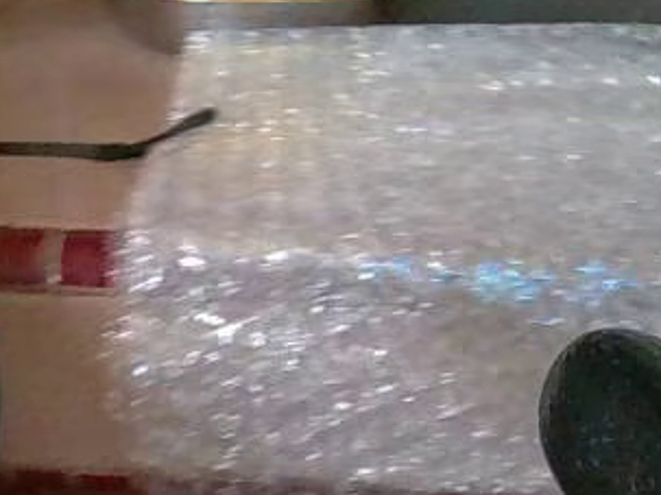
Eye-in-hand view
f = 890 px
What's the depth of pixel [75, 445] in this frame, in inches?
9.9 inches

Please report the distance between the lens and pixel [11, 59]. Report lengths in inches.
14.8 inches

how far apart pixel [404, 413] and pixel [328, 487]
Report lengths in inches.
1.4 inches

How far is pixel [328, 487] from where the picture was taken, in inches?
9.3 inches

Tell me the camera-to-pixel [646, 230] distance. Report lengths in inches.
9.1 inches

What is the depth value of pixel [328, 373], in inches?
8.4 inches

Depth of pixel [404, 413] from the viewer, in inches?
8.5 inches

